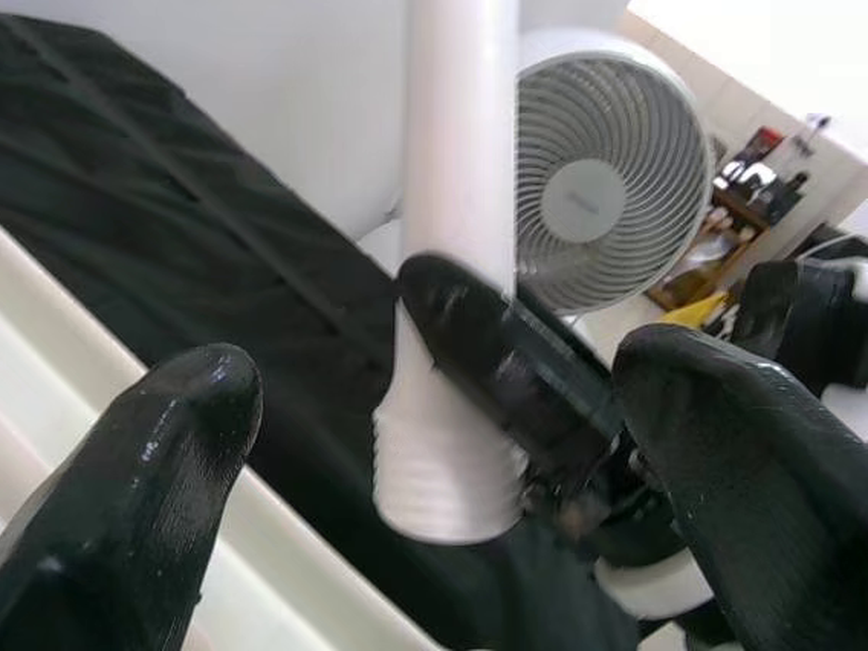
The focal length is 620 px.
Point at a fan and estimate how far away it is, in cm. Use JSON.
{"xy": [615, 153], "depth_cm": 54.8}
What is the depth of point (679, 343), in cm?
8.9
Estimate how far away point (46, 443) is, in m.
0.212
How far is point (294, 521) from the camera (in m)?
0.227
